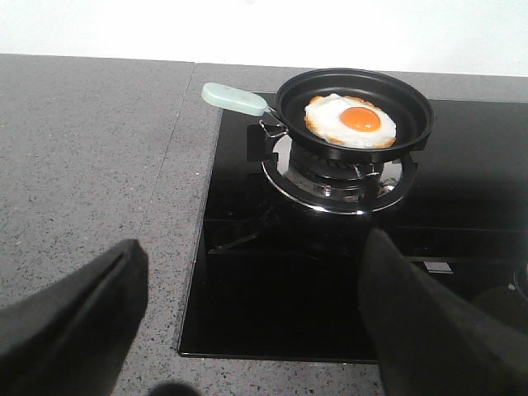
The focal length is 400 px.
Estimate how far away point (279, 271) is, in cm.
36.9
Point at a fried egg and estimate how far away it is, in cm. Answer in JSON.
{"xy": [347, 121], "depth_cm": 42.2}
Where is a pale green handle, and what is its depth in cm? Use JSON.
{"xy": [224, 96], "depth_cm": 37.9}
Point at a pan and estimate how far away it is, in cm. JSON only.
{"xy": [394, 96], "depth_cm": 46.5}
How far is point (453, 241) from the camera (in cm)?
40.1
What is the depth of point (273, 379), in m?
0.30
